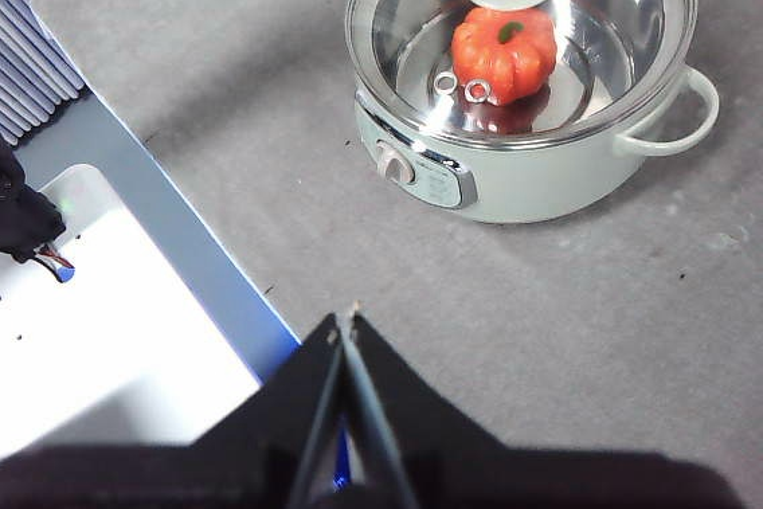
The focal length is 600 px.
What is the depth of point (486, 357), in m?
0.464
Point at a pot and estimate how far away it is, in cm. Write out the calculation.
Pixel: (535, 167)
Edge pixels: (354, 86), (695, 17)
Span in pixels = sqrt((695 - 354)**2 + (86 - 17)**2) = 348 px
Physical span ~ 23.0 cm
Depth = focal length * physical span / span in pixels = 600 * 23.0 / 348 = 39.7 cm
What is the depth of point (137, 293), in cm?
54.7
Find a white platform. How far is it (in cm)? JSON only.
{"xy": [53, 349], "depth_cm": 53.9}
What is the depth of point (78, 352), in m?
0.533
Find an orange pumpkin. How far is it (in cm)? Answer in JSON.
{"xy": [504, 51], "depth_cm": 45.8}
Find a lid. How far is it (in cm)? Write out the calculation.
Pixel: (535, 0)
Edge pixels: (347, 19), (695, 19)
Span in pixels = 695 - 347 = 348 px
Physical span ~ 23.9 cm
Depth = focal length * physical span / span in pixels = 600 * 23.9 / 348 = 41.2 cm
